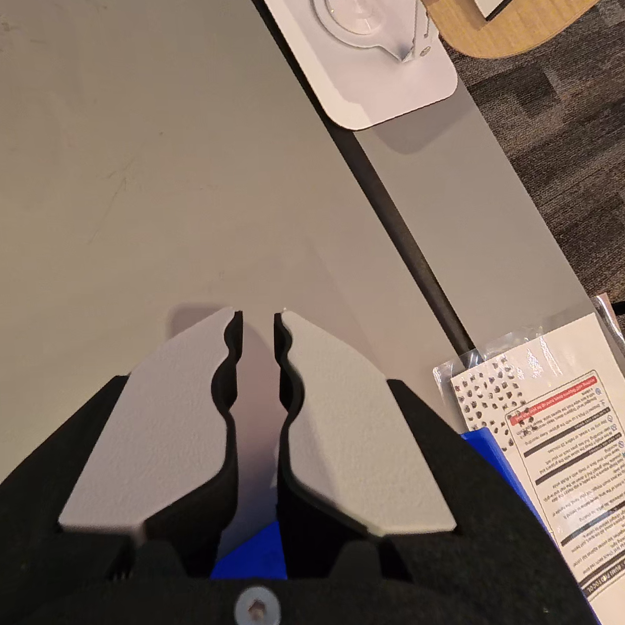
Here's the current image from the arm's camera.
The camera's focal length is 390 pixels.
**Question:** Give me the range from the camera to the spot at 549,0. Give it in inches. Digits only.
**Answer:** 9.5

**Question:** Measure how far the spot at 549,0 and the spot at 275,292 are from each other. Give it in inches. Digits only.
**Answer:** 9.1

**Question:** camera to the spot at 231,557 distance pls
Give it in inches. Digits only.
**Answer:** 9.8

